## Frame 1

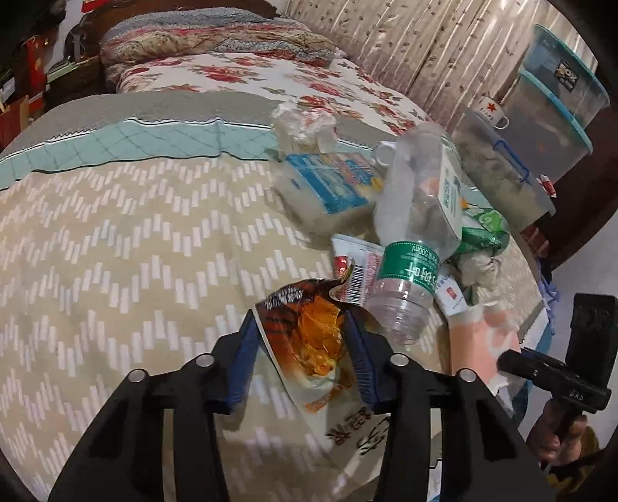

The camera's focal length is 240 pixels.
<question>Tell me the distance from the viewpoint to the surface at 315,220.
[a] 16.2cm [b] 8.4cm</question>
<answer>a</answer>
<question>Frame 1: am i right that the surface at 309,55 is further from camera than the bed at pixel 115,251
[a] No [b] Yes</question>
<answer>b</answer>
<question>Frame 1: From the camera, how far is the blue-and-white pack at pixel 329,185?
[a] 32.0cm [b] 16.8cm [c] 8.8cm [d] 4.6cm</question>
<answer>b</answer>
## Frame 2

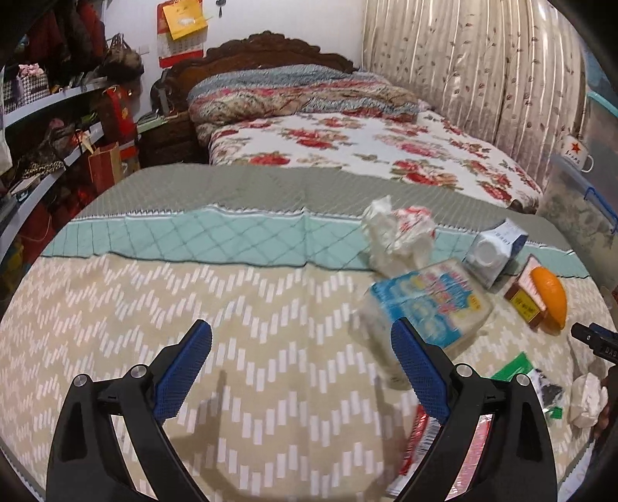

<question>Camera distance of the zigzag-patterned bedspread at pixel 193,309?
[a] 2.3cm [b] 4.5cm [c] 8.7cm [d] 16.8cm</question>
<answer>d</answer>
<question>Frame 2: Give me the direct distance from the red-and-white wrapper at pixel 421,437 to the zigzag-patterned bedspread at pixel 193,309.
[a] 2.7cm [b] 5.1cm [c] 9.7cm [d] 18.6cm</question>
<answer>d</answer>
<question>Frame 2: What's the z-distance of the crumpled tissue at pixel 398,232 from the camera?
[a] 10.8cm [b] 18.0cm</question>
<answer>b</answer>
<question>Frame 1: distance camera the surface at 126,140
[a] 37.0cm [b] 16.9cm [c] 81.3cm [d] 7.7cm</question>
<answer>b</answer>
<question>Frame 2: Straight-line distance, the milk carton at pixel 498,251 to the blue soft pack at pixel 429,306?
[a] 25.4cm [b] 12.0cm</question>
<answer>b</answer>
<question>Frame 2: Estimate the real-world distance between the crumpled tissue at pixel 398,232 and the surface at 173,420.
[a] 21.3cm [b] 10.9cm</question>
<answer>a</answer>
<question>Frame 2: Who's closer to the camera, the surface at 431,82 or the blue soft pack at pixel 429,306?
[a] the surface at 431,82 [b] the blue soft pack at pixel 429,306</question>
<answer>b</answer>
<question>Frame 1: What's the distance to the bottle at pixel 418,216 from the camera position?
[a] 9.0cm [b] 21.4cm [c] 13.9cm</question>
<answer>c</answer>
